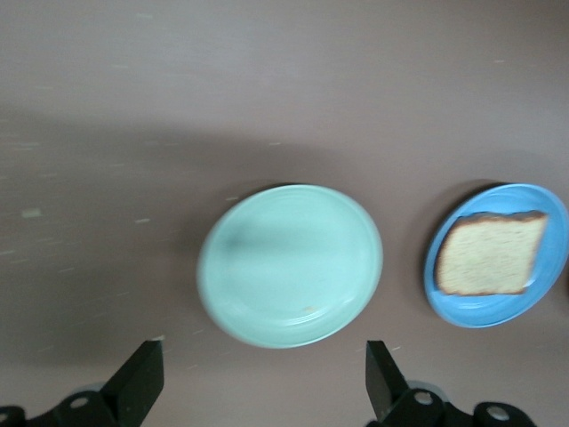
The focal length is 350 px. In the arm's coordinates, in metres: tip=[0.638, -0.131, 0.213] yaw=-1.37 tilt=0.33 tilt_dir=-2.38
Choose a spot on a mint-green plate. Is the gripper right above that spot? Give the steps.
Mint-green plate: at (291, 261)
Spot straight below the gripper: (240, 207)
Error right in the picture ≈ 0.053 m
Error up in the picture ≈ -0.073 m
Picture right, in the arm's axes = (cos(yaw), sin(yaw)) = (cos(-1.37), sin(-1.37)) = (0.199, -0.980)
Picture up, in the arm's axes = (-sin(yaw), cos(yaw)) = (0.980, 0.199)
Move = error right × picture right + error up × picture up = 0.053 × (0.199, -0.980) + (-0.073) × (0.980, 0.199) = (-0.061, -0.066) m
New position = tip + move = (0.638, -0.131) + (-0.061, -0.066) = (0.577, -0.197) m
Distance to move = √((-0.061)² + (-0.066)²) = 0.090 m
Lined up (within 0.02 m)? 0.090 ≥ 0.02, so no
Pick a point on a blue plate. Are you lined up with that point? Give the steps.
Blue plate: at (468, 311)
Spot straight below the gripper: (240, 207)
Error right in the picture ≈ 0.296 m
Error up in the picture ≈ -0.175 m
Picture right, in the arm's axes = (cos(yaw), sin(yaw)) = (cos(-1.37), sin(-1.37)) = (0.199, -0.980)
Picture up, in the arm's axes = (-sin(yaw), cos(yaw)) = (0.980, 0.199)
Move = error right × picture right + error up × picture up = 0.296 × (0.199, -0.980) + (-0.175) × (0.980, 0.199) = (-0.113, -0.325) m
New position = tip + move = (0.638, -0.131) + (-0.113, -0.325) = (0.525, -0.456) m
Distance to move = √((-0.113)² + (-0.325)²) = 0.344 m
Lined up (within 0.02 m)? 0.344 ≥ 0.02, so no
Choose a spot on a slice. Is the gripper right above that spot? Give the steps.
Slice: at (486, 253)
Spot straight below the gripper: (240, 207)
Error right in the picture ≈ 0.300 m
Error up in the picture ≈ -0.085 m
Picture right, in the arm's axes = (cos(yaw), sin(yaw)) = (cos(-1.37), sin(-1.37)) = (0.199, -0.980)
Picture up, in the arm's axes = (-sin(yaw), cos(yaw)) = (0.980, 0.199)
Move = error right × picture right + error up × picture up = 0.300 × (0.199, -0.980) + (-0.085) × (0.980, 0.199) = (-0.024, -0.311) m
New position = tip + move = (0.638, -0.131) + (-0.024, -0.311) = (0.614, -0.442) m
Distance to move = √((-0.024)² + (-0.311)²) = 0.312 m
Lined up (within 0.02 m)? 0.312 ≥ 0.02, so no
